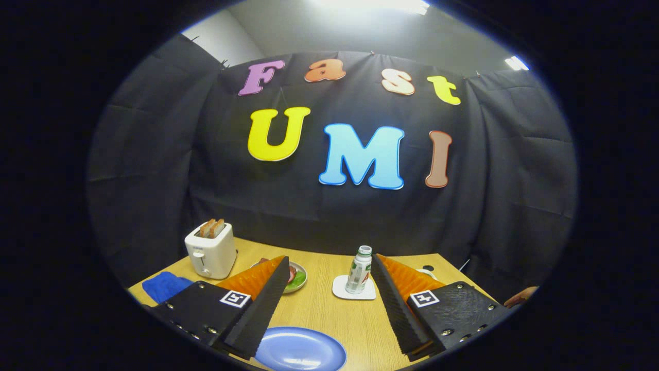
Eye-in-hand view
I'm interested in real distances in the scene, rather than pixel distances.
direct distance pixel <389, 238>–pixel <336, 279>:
32.3 centimeters
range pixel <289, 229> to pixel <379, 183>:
45.6 centimeters
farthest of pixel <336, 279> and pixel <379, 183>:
pixel <379, 183>
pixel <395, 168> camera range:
65.2 centimeters
